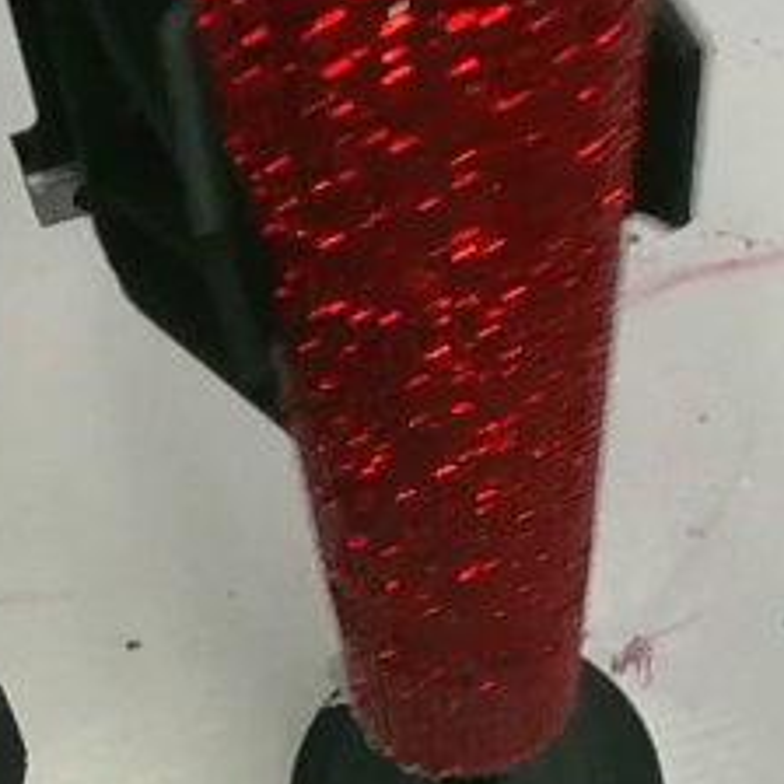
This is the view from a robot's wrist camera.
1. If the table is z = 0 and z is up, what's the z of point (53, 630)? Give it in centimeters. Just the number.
0.0
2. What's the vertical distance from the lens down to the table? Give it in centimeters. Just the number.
39.0
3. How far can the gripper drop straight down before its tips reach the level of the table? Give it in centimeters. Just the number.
25.3
